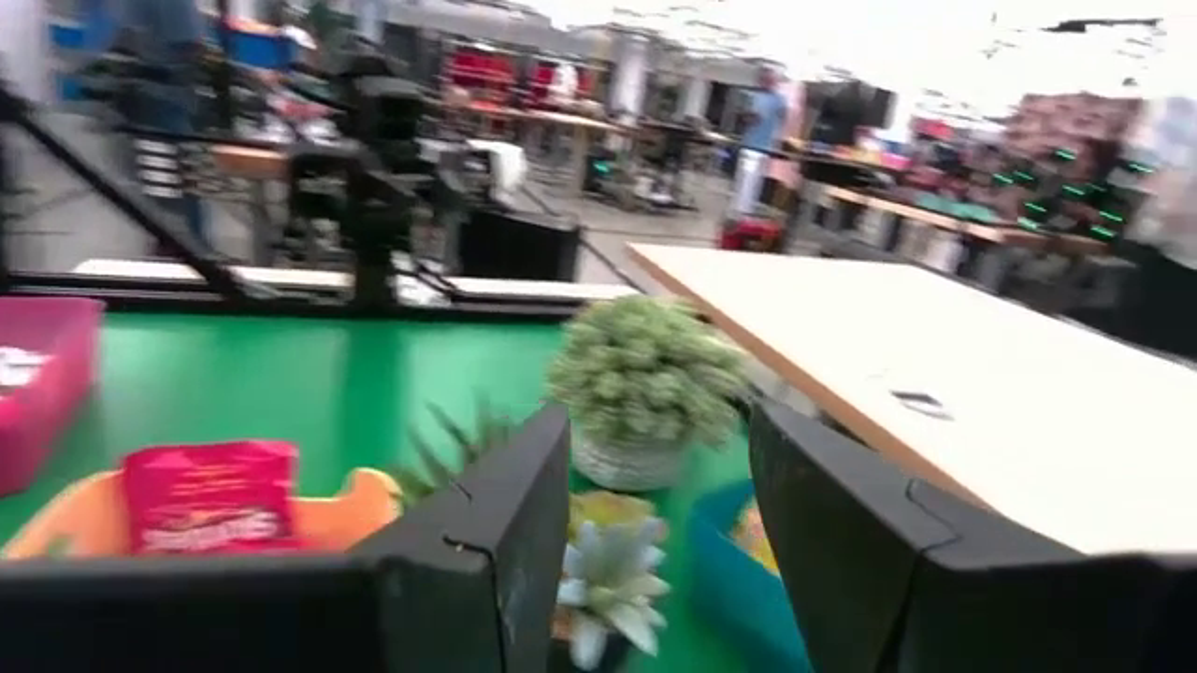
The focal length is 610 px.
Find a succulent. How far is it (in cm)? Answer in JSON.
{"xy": [646, 371], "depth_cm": 42.4}
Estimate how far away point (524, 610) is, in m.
0.075
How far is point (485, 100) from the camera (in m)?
4.329
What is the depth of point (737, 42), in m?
4.420
